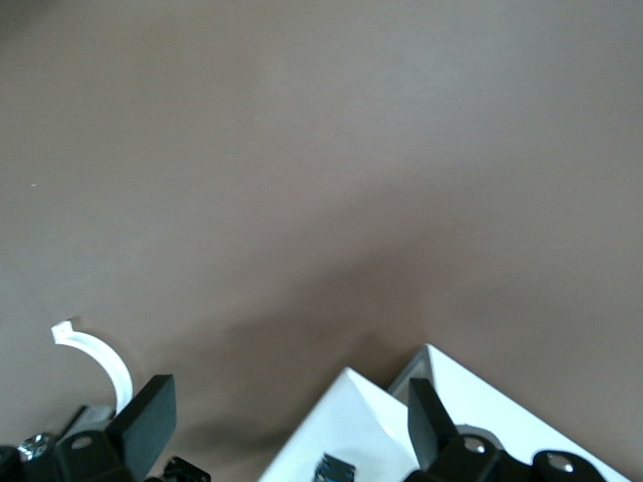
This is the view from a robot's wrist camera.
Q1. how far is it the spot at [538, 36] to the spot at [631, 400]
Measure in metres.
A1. The distance is about 0.421 m.

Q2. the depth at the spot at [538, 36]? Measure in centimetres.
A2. 38.7 cm.

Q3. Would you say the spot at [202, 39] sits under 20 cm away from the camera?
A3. Nope.

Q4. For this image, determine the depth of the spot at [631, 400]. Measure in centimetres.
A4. I'd estimate 45.9 cm.

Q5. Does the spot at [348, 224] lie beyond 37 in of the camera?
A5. Nope.

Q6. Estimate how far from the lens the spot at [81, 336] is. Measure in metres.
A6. About 0.568 m.

